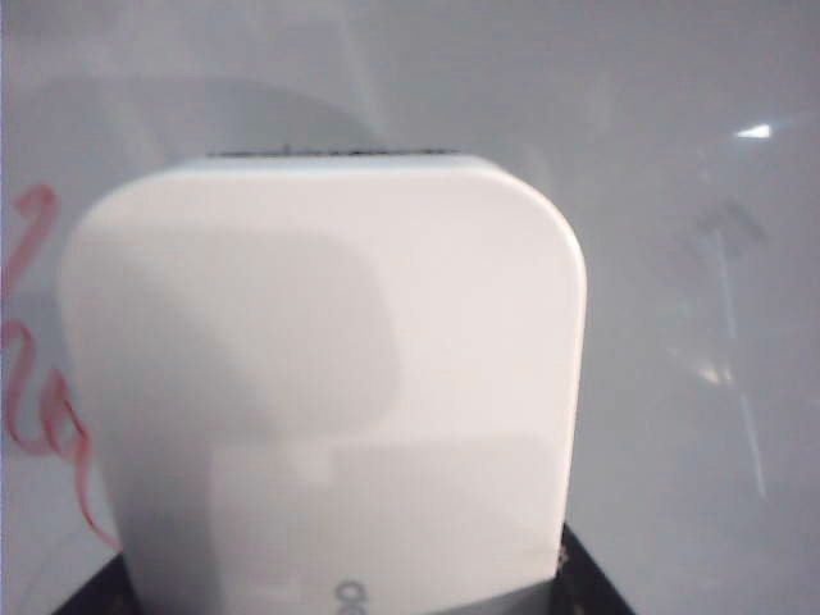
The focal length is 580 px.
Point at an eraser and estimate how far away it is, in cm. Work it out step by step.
Location: (335, 372)
Endpoints: (77, 385), (578, 385)
Size in pixels = 578 - 77 = 501 px
Physical size ~ 6.7 cm
Depth = focal length * physical size / size in pixels = 580 * 6.7 / 501 = 7.8 cm
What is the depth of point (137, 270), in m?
0.072
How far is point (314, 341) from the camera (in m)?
0.077
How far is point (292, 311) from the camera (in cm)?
7.6
